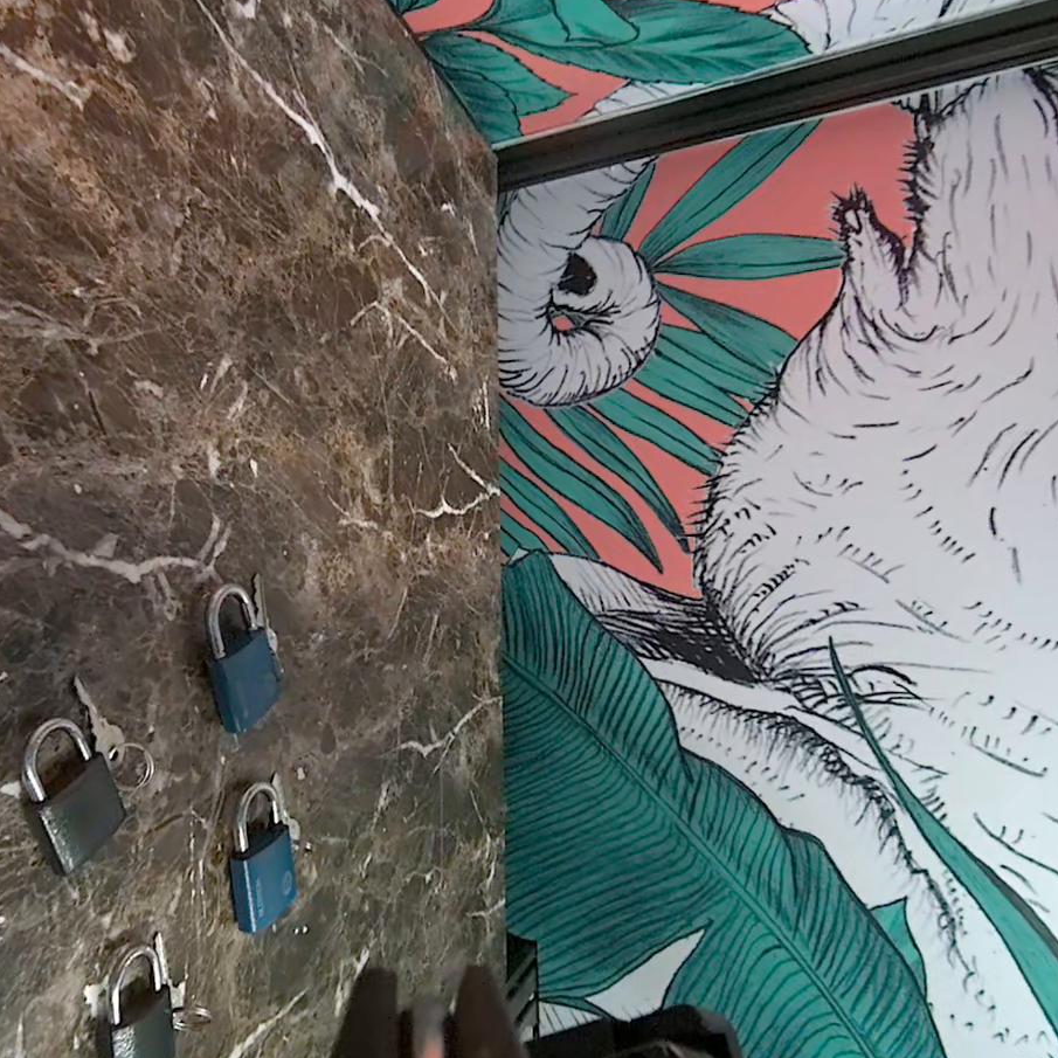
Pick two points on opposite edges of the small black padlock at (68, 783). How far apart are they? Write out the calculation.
Actual size ≈ 4.8 cm
Opposite edges: (43, 722), (97, 851)
Size in the image = √((97 − 43)² + (851 − 722)²) = 140 px
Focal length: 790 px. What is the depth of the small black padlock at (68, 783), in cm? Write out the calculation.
Depth = focal length × actual size ÷ size in the image = 790 × 4.8 ÷ 140 = 27.1 cm
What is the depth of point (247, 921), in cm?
37.4
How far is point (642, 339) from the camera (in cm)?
75.1
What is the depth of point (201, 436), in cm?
36.7
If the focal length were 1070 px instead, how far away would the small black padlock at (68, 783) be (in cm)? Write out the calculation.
Depth = focal length × actual size ÷ size in the image = 1070 × 4.8 ÷ 140 = 36.7 cm
